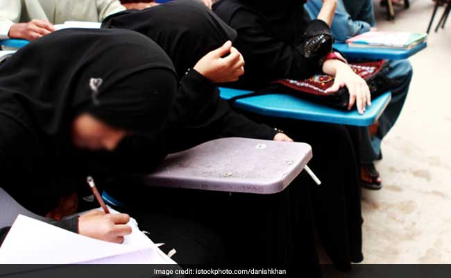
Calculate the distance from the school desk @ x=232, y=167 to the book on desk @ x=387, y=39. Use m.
0.93 m

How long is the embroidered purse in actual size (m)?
0.38 m

